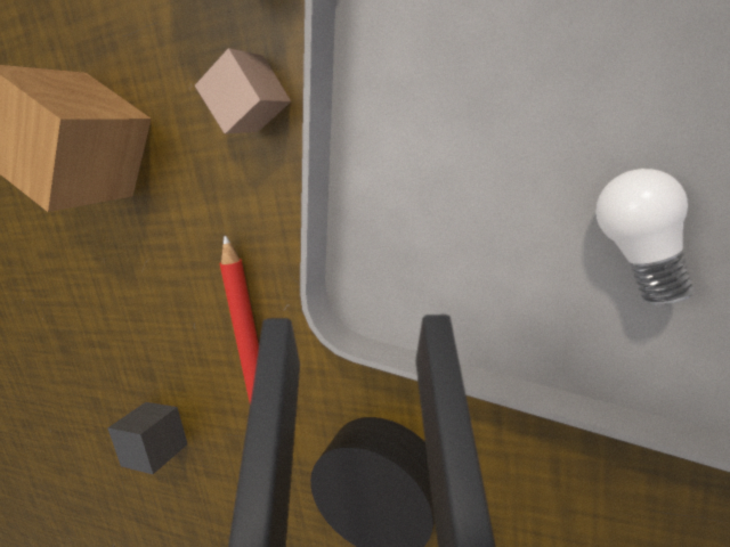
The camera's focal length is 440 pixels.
[request] Looking at this photo, would you say the cylinder @ x=375, y=484 is nearer to the camera than the bulb @ x=649, y=231?
[reply] nope
[request] Looking at this photo, would you say the pen @ x=240, y=312 is nearer to the camera than the tray @ x=504, y=194?
[reply] nope
[request] Looking at this photo, would you say the point at x=308, y=230 is nearer to the camera than the point at x=201, y=357?
[reply] yep
[request] Looking at this photo, would you say the point at x=39, y=86 is nearer to the camera than the point at x=339, y=35?
[reply] nope
